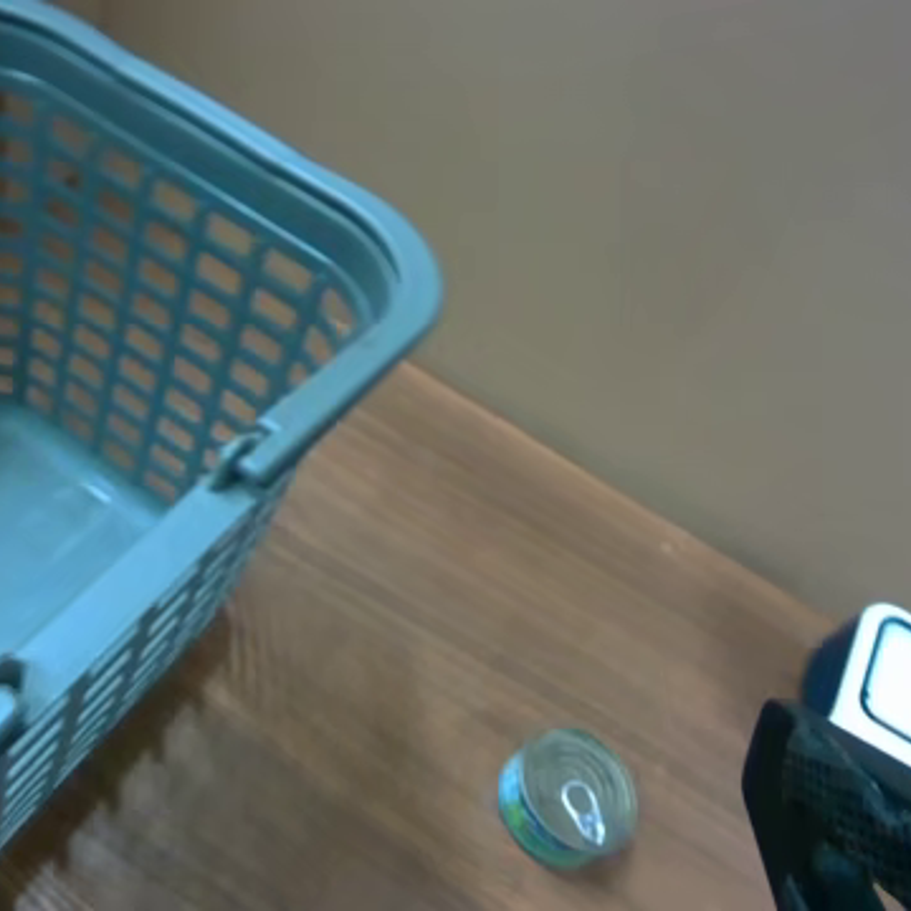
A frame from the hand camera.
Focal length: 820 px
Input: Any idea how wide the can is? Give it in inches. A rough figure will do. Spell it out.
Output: three inches
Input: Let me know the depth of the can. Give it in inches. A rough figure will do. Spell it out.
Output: nineteen inches
